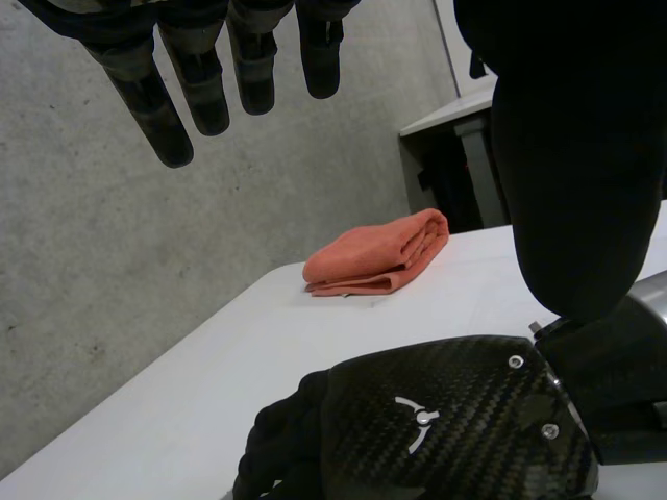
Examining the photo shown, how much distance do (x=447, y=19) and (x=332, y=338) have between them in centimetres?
238.3

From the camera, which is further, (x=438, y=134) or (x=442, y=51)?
(x=442, y=51)

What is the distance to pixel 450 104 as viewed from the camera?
222.6 centimetres

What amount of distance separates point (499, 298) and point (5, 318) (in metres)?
0.656

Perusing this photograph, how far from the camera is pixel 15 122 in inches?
23.60

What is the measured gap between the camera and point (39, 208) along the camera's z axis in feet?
1.998

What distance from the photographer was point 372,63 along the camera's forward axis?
1610mm

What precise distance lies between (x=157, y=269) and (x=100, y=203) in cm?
14.9

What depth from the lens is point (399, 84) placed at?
1810 millimetres

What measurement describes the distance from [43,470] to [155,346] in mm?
247

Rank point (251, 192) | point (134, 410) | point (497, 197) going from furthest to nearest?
1. point (497, 197)
2. point (251, 192)
3. point (134, 410)

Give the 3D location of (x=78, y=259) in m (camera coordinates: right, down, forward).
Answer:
(-0.406, 0.010, 0.644)

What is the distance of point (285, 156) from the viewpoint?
110.0cm

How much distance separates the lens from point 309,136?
120.1 cm

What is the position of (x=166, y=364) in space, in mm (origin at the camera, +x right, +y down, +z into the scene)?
(-284, 187, 688)

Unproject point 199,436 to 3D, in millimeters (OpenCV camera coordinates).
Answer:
(-149, 203, 449)

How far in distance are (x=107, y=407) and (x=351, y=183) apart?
0.970 m

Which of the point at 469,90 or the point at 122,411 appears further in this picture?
the point at 469,90

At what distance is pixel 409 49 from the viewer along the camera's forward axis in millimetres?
1972

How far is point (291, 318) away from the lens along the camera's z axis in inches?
26.17

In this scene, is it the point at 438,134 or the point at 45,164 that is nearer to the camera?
the point at 45,164

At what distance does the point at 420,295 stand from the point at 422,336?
10.8 cm

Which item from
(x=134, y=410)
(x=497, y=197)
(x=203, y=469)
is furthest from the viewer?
(x=497, y=197)
